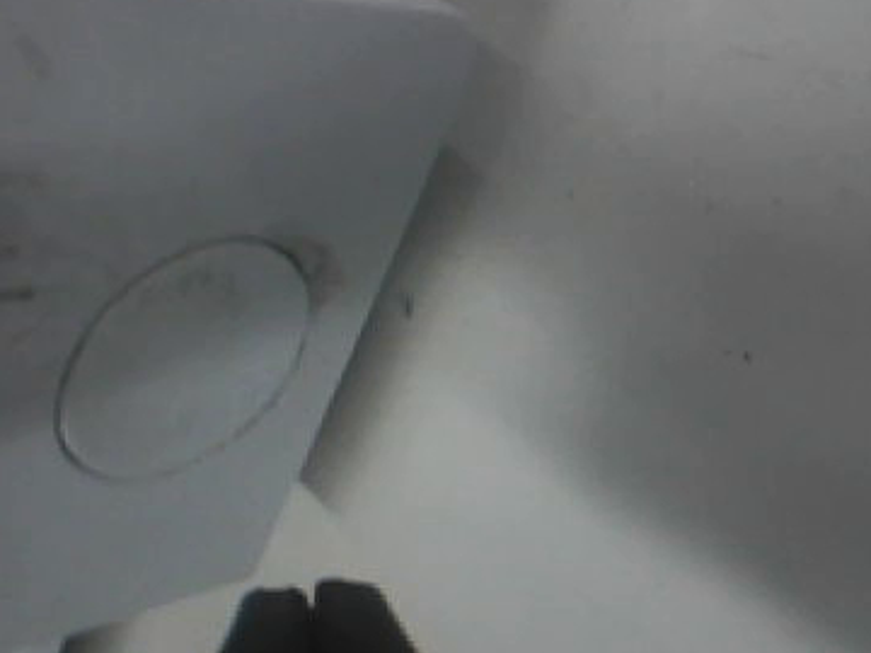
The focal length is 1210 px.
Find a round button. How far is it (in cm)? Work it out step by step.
Position in the image: (187, 359)
Endpoints: (73, 453), (296, 267)
Span in the image = sqrt((296 - 73)^2 + (453 - 267)^2) = 290 px
Actual span: about 3.4 cm
Distance = focal length * actual span / span in the image = 1210 * 3.4 / 290 = 14.2 cm
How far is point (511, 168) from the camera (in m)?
0.164
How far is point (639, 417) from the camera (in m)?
0.153
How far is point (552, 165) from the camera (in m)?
0.159
